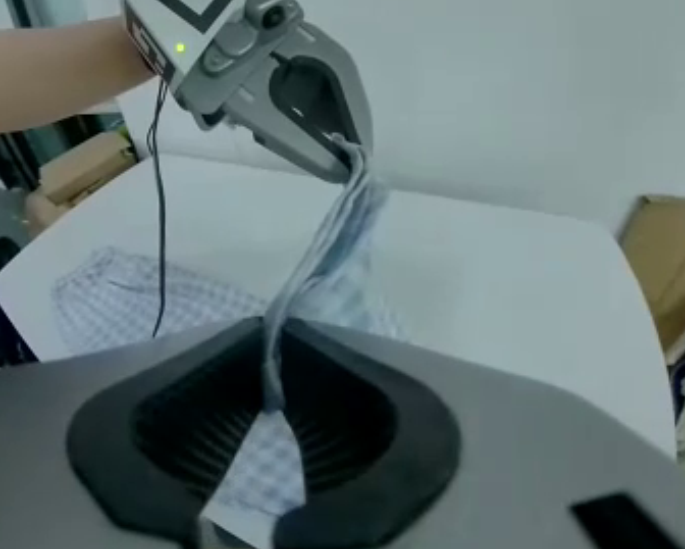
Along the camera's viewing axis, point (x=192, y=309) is 17.2 inches out.
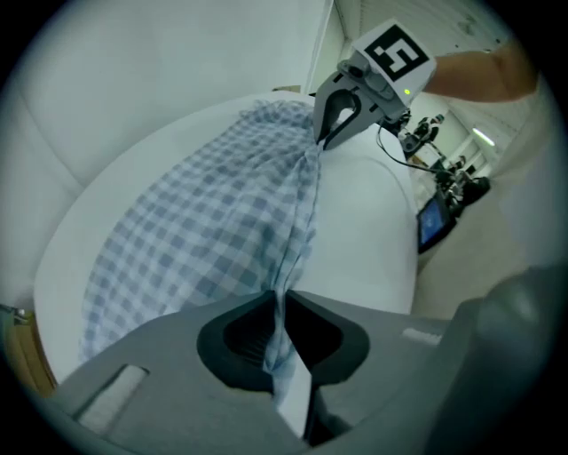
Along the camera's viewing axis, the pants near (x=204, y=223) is 5.4 inches out.
